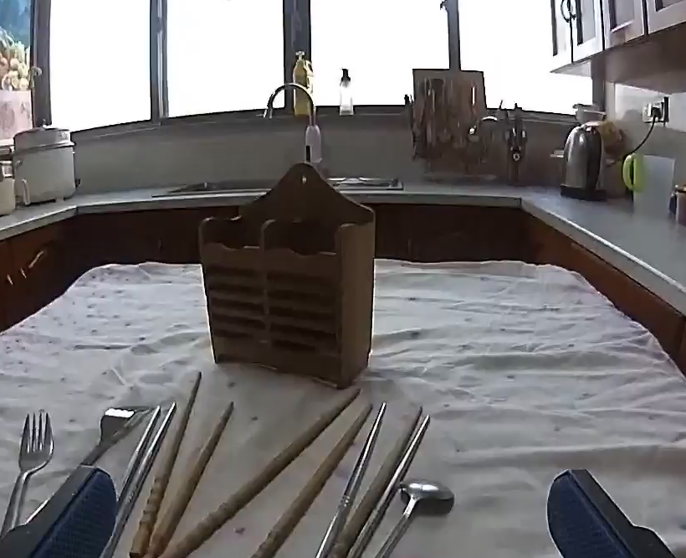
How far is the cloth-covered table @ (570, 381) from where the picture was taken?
431 mm
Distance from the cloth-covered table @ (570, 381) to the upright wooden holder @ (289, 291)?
267 mm
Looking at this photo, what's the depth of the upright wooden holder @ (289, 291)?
442 mm
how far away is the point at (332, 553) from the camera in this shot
246 mm
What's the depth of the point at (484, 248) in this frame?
1494 mm
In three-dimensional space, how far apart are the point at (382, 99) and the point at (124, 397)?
1952 mm
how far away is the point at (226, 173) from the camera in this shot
2124 mm
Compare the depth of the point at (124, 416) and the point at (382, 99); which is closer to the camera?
The point at (124, 416)
